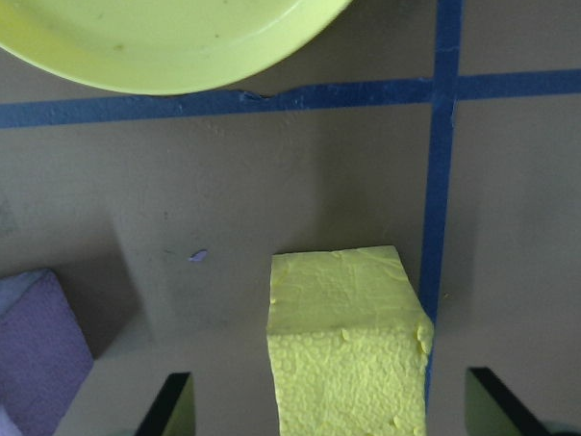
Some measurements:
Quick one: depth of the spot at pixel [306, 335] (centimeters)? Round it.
16

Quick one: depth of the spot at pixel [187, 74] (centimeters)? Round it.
16

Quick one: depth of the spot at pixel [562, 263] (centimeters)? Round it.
22

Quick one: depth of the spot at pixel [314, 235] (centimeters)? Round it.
21

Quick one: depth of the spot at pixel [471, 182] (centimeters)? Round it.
20

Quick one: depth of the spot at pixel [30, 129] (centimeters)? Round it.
19

